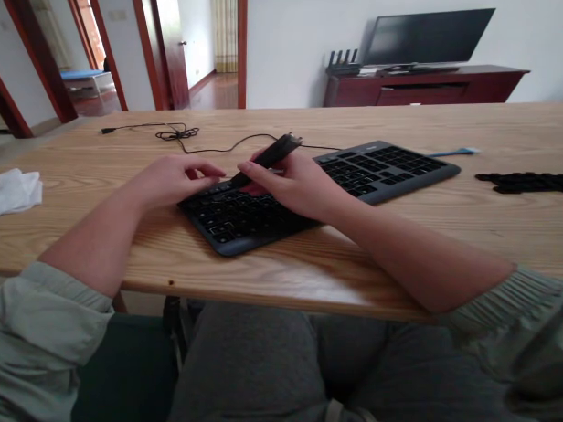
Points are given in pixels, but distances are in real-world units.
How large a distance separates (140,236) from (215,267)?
108 mm

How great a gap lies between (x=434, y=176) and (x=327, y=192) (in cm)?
26.3

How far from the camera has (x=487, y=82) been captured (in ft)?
7.463

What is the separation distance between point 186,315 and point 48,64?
3260mm

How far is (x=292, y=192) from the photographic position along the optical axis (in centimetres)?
30.4

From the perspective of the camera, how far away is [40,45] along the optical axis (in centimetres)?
188.4

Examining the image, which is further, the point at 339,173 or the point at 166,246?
the point at 339,173

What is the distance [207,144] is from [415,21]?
7.806 ft

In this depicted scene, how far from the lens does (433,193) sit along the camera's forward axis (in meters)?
0.470

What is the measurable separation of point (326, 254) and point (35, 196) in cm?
42.9

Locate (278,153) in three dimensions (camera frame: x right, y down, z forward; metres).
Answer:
(-0.003, -0.081, 0.310)

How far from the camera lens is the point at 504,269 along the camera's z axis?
27.1 centimetres

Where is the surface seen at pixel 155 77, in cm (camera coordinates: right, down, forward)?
(-113.0, -165.0, 224.5)

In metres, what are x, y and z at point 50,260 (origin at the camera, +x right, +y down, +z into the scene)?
(-0.207, 0.064, 0.223)

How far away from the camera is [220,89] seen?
5481 millimetres

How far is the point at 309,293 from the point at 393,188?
0.245m

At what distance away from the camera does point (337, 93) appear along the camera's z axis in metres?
2.196

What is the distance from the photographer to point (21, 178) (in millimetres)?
379

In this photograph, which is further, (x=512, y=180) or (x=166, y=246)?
(x=512, y=180)

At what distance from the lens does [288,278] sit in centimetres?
31.5
